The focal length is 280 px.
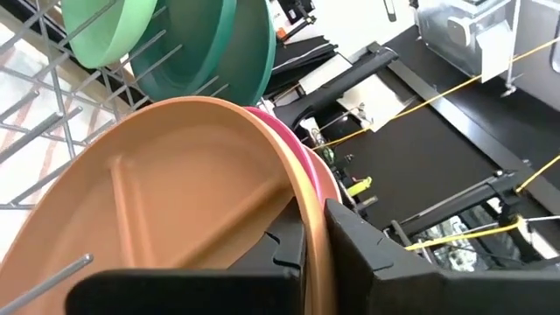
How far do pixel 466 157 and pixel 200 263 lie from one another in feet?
12.50

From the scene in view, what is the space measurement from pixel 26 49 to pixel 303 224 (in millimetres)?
399

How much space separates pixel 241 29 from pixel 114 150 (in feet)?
1.09

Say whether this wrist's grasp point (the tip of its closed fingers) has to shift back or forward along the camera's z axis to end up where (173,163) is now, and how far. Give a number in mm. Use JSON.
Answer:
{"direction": "forward", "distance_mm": 50}

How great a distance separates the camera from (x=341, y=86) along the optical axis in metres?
2.18

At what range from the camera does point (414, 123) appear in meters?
3.73

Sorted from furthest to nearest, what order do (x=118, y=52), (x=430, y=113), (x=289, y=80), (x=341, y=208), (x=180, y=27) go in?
(x=289, y=80), (x=430, y=113), (x=180, y=27), (x=118, y=52), (x=341, y=208)

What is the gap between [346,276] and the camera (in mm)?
73

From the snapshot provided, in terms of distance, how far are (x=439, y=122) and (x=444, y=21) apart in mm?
1238

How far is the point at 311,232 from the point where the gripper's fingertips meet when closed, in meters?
0.03

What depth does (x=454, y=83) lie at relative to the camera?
12.234ft

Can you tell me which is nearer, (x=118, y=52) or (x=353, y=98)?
(x=118, y=52)

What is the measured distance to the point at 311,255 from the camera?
0.08 m

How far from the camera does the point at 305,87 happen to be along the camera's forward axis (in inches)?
186.25

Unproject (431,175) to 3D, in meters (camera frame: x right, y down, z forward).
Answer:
(1.767, 0.179, 3.338)

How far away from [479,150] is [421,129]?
693mm

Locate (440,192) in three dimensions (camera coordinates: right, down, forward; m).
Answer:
(1.802, 0.372, 3.212)

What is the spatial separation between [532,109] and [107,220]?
4252 mm

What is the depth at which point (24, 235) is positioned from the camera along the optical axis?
15.0 centimetres

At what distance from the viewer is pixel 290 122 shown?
89.97 inches

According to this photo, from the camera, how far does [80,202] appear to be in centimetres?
16.4

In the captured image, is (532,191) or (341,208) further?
(532,191)

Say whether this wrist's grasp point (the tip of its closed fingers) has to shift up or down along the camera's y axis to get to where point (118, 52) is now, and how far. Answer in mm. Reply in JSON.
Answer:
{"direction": "up", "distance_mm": 121}

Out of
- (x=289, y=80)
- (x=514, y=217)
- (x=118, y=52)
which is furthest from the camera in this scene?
(x=289, y=80)

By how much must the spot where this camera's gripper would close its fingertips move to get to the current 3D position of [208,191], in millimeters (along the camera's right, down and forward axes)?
(-48, -3, 37)

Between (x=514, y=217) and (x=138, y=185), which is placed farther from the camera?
(x=514, y=217)

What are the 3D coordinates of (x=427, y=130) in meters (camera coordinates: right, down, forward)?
(1.850, -0.378, 3.601)
